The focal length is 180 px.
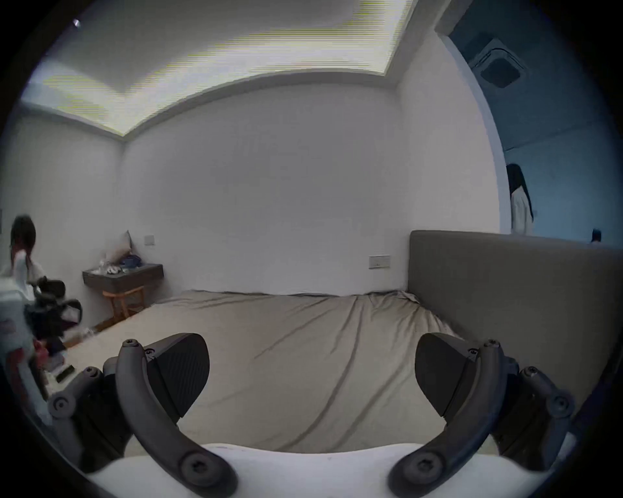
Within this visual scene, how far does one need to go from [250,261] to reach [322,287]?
60.6cm

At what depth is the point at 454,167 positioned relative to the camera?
766 mm

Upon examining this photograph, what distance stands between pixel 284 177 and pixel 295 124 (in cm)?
47.0

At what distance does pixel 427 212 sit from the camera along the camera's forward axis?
1128mm

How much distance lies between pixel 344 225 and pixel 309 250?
32.8 cm

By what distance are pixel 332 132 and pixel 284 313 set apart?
4.571ft

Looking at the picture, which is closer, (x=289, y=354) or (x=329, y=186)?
(x=289, y=354)

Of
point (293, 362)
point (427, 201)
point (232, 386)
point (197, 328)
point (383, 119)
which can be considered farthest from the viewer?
point (383, 119)

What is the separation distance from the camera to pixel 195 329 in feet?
2.728

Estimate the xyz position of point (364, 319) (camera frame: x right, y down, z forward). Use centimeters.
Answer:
(30.6, 40.4, 99.4)

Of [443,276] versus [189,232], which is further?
[189,232]

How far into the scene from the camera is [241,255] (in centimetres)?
142.4

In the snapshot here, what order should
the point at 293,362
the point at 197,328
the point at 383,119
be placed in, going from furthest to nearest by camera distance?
1. the point at 383,119
2. the point at 197,328
3. the point at 293,362

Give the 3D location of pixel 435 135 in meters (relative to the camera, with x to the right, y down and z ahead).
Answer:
(0.804, -0.743, 0.869)

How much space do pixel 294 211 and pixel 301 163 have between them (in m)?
0.384

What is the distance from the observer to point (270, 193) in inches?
53.53

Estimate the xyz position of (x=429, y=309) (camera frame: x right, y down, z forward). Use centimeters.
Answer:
(76.1, 38.6, 99.2)

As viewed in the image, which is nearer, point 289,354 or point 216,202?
point 289,354

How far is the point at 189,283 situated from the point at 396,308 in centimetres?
173.6

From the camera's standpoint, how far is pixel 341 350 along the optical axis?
0.715m

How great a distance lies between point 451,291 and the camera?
2.564 ft

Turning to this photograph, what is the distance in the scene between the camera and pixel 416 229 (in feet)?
4.267

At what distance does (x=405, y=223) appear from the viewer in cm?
134.0
